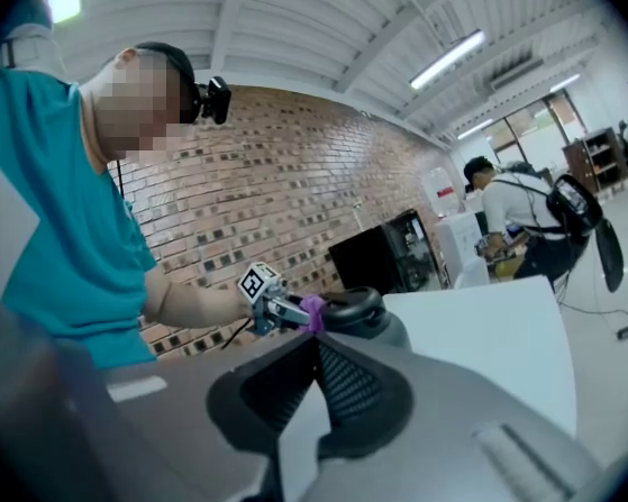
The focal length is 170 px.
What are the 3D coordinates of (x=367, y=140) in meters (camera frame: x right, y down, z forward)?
(0.561, -1.147, 1.544)

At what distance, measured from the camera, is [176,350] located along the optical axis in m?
0.519

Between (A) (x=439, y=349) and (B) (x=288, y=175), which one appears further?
(B) (x=288, y=175)

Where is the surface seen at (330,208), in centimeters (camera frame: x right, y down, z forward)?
(10.8, -27.5, 106.8)

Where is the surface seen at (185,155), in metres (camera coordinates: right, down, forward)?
(-0.661, -0.496, 0.684)

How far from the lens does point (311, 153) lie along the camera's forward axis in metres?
1.100

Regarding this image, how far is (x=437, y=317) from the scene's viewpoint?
0.397 meters

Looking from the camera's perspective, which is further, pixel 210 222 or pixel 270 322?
pixel 210 222

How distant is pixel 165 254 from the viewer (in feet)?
1.901

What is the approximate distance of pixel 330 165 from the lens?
45.92 inches

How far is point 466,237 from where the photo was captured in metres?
1.104

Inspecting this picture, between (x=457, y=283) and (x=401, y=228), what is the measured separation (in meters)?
0.864

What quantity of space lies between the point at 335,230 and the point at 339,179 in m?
0.422

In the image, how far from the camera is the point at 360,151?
1411 millimetres

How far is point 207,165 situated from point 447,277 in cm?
238.9

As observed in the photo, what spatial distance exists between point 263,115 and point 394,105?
9.015 feet

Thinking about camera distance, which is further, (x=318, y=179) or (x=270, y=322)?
(x=318, y=179)

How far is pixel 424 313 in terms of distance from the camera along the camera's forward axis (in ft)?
1.463

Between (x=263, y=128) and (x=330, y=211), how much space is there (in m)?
0.714

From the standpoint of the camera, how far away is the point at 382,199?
139.4cm

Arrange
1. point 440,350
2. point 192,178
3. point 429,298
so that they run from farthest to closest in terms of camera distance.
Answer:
point 192,178, point 429,298, point 440,350

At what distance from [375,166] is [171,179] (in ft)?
5.235

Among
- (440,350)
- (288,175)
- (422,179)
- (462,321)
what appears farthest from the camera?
(422,179)
